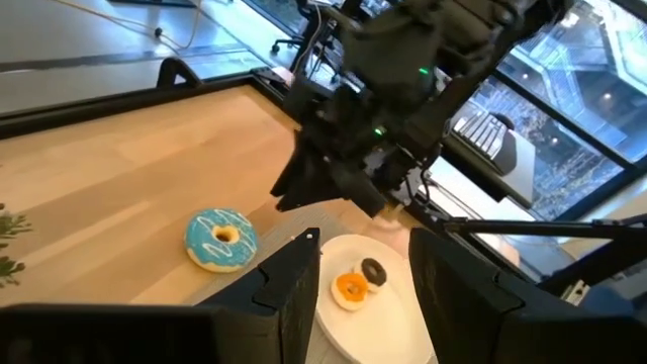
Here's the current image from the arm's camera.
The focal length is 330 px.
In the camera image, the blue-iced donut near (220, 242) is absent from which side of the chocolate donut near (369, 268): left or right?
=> Right.
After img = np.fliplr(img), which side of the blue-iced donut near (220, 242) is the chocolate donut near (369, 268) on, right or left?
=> Left.
